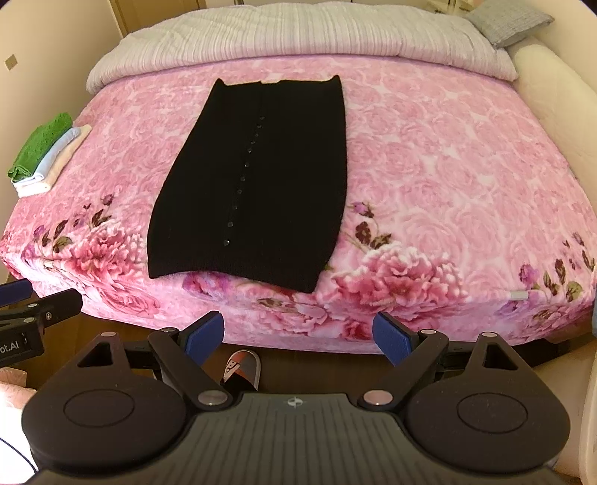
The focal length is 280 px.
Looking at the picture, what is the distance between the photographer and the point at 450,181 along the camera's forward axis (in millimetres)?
531

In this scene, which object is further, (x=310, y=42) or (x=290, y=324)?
(x=310, y=42)

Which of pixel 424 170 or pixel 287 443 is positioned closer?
pixel 287 443

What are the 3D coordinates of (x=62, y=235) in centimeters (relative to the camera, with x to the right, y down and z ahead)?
(-59.9, -5.3, 52.5)

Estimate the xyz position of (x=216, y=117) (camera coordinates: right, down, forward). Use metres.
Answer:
(-0.218, -0.373, 0.664)

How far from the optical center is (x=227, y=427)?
1.88 inches

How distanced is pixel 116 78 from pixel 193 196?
992 millimetres

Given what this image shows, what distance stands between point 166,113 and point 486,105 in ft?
3.415

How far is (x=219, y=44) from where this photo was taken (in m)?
0.792

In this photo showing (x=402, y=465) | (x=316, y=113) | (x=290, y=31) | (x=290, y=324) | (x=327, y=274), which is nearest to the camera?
(x=402, y=465)

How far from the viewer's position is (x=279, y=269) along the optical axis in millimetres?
450

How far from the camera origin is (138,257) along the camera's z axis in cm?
49.9

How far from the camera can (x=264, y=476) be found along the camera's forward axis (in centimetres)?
3.6

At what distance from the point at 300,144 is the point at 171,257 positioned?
363 millimetres

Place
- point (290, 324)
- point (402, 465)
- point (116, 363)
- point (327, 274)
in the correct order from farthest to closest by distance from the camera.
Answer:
point (290, 324), point (327, 274), point (116, 363), point (402, 465)

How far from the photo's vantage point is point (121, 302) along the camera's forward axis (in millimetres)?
594

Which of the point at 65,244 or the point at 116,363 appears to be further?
the point at 65,244

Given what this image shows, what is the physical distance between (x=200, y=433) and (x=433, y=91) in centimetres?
96.8

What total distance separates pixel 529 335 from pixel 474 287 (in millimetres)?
343

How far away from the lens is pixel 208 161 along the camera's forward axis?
22.79 inches

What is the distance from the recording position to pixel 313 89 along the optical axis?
70.0cm

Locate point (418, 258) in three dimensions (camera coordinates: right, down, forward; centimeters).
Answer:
(20.8, 0.3, 45.0)

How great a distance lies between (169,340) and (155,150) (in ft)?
2.389
